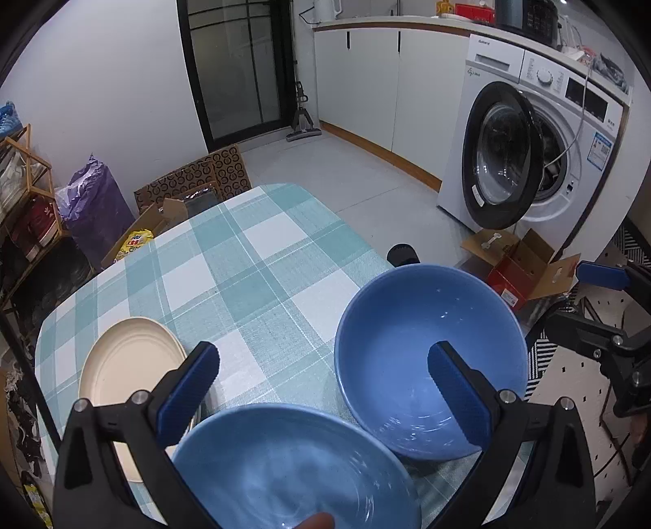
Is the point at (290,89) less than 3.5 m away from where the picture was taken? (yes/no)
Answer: yes
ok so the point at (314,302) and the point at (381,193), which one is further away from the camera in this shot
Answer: the point at (381,193)
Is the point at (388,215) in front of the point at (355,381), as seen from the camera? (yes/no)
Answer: no
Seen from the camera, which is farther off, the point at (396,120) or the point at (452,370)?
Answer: the point at (396,120)
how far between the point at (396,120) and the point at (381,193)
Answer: roughly 0.438 m
